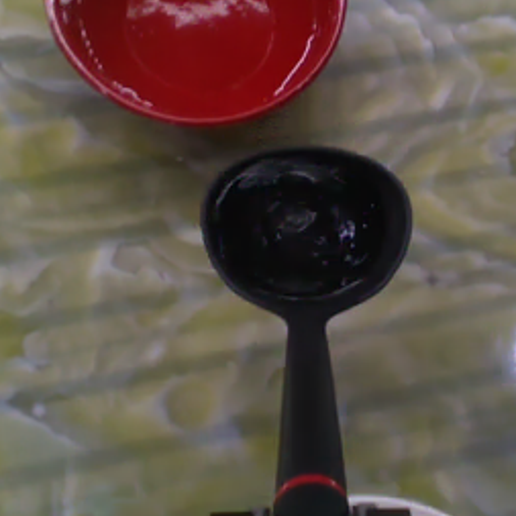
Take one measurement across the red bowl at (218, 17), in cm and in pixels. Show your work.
Real span: about 15.7 cm
Opposite edges: (49, 17), (343, 17)
Apparent span = 343 - 49 = 294 px
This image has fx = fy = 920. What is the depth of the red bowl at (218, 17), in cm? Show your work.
Depth = focal length * real span / apparent span = 920 * 15.7 / 294 = 49.1 cm
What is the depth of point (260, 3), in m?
0.546
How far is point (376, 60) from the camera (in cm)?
56.0
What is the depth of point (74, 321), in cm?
50.6
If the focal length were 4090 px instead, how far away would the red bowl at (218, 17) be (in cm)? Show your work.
Depth = focal length * real span / apparent span = 4090 * 15.7 / 294 = 218.4 cm
